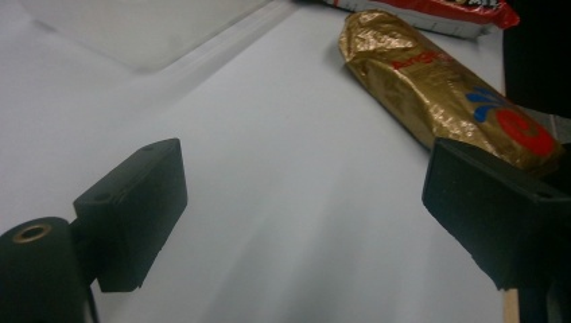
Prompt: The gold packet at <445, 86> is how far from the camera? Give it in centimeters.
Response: approx. 19.4 centimeters

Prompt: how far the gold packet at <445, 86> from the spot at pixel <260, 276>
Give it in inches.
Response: approx. 6.6 inches

